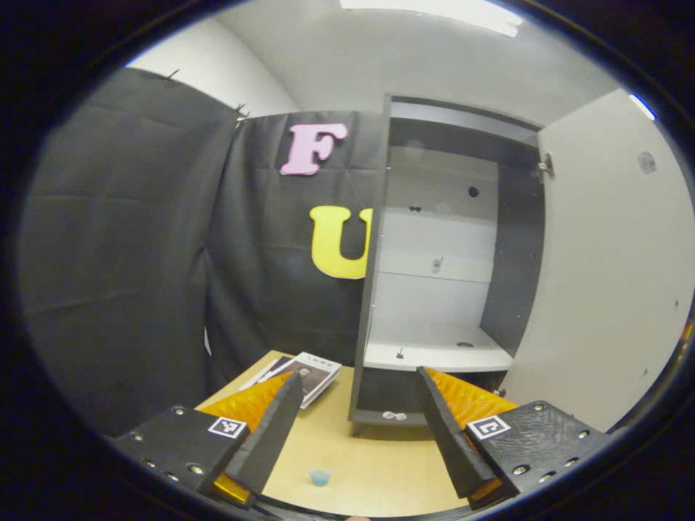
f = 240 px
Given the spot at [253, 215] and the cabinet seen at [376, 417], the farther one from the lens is the spot at [253, 215].
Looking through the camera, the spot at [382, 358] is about 0.457 m away.
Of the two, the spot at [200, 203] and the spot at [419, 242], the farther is the spot at [200, 203].
